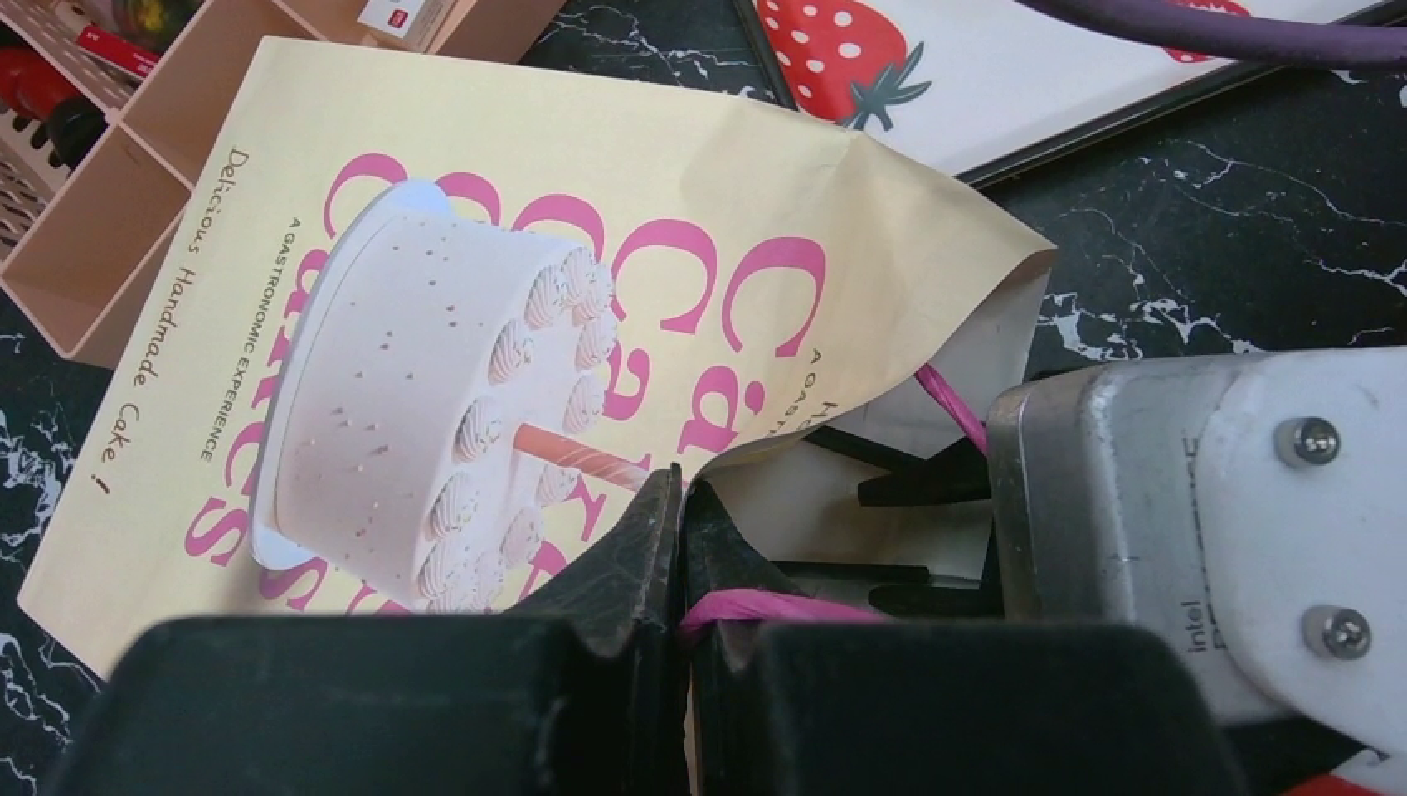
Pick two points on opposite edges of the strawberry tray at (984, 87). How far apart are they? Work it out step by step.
Physical span ≈ 16.6 cm
Edges: (775, 93), (1215, 93)
Apparent span = 1215 − 775 = 440 px
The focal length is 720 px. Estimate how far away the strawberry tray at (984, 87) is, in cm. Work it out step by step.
Depth = focal length × physical span ÷ apparent span = 720 × 16.6 ÷ 440 = 27.2 cm
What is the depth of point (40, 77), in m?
0.394
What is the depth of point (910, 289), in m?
0.149
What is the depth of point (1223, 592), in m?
0.073
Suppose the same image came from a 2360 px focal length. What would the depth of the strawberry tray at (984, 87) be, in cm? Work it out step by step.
Depth = focal length × physical span ÷ apparent span = 2360 × 16.6 ÷ 440 = 89.0 cm
